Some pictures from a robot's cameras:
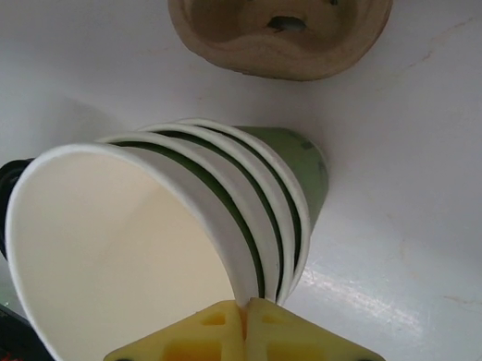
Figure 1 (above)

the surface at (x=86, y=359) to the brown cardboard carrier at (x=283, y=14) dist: 7.6 inches
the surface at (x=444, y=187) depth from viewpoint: 8.5 inches
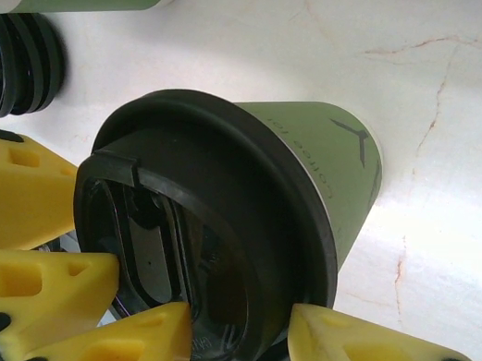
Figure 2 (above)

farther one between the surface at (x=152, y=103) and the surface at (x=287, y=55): The surface at (x=287, y=55)
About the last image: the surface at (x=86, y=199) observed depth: 4.4 inches
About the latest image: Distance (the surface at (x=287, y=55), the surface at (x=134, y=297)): 5.4 inches
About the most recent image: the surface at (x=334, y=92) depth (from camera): 7.0 inches
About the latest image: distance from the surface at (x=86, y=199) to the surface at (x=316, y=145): 2.9 inches
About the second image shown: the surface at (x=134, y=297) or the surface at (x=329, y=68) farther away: The surface at (x=329, y=68)
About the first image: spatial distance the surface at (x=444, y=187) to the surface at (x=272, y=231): 5.9 inches
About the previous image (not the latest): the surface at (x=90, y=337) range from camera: 5.1 inches
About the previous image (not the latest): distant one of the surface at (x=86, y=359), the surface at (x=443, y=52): The surface at (x=443, y=52)
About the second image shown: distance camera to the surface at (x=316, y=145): 4.6 inches
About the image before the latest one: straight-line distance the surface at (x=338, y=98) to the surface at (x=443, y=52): 2.4 inches
